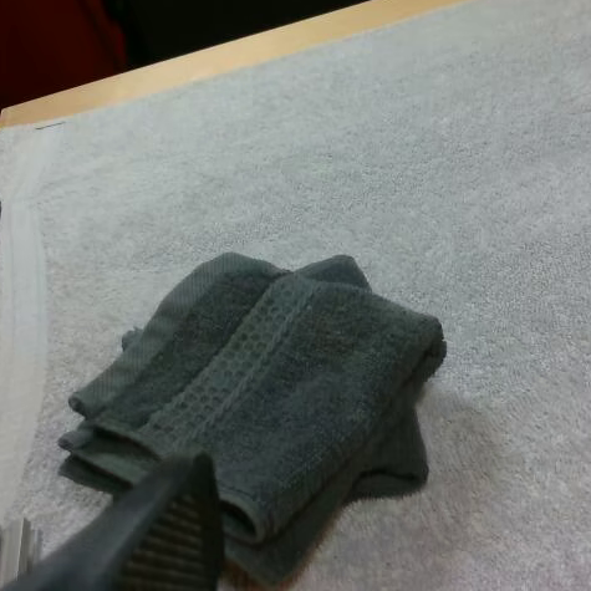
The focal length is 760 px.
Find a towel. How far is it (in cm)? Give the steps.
Location: (288, 373)
Endpoints: (142, 331), (421, 484)
Apparent span = sqrt((421 - 142)**2 + (484 - 331)**2) = 318 px
True span ~ 16.4 cm
Depth = focal length * true span / apparent span = 760 * 16.4 / 318 = 39.2 cm
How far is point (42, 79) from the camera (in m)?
1.07
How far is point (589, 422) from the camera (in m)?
0.36
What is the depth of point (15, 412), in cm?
43.5
